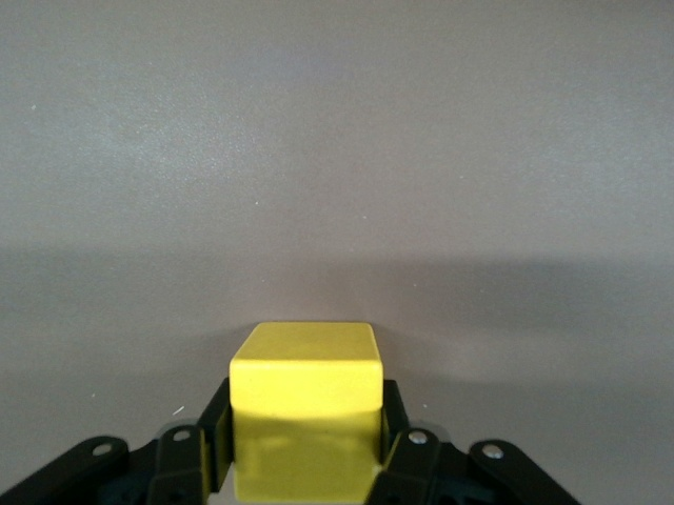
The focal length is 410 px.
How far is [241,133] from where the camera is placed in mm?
173

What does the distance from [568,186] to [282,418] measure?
14.8 centimetres

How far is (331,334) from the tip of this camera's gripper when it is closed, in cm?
2.8

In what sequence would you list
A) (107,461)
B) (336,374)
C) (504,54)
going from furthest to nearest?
(504,54), (336,374), (107,461)

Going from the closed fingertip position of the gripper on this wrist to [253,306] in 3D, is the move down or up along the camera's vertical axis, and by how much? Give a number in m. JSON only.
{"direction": "up", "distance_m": 0.036}

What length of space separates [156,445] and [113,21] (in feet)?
0.55

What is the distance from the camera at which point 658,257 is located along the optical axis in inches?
6.89

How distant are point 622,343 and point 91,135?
0.25 meters

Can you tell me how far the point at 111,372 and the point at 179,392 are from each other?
0.03 meters

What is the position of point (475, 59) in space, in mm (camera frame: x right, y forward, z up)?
(57, 169, 81)

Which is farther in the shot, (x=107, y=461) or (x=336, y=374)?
(x=336, y=374)

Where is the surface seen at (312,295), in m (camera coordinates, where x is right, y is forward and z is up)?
(-0.012, 0.179, -0.018)

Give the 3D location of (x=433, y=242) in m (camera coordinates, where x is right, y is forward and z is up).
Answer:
(0.040, 0.176, 0.005)

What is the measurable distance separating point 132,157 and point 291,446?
0.444ft

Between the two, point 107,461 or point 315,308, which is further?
point 315,308

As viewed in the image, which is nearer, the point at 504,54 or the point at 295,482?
the point at 295,482

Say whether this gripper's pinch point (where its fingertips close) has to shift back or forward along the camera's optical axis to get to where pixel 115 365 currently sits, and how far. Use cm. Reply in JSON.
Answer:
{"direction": "forward", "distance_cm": 2.0}

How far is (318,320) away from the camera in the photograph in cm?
18.1

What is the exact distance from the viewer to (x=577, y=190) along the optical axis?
173 mm

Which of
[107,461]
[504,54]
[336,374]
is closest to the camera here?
[107,461]

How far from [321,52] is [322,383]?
0.434ft

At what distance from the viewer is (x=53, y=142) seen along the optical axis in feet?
0.57

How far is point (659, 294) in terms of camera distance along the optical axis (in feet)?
0.58

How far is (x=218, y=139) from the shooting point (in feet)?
0.57

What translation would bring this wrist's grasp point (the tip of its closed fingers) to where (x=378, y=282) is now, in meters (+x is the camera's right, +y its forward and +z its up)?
(0.028, 0.014, 0.047)

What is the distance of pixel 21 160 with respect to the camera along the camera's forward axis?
0.578 feet

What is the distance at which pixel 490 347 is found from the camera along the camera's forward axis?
180 mm
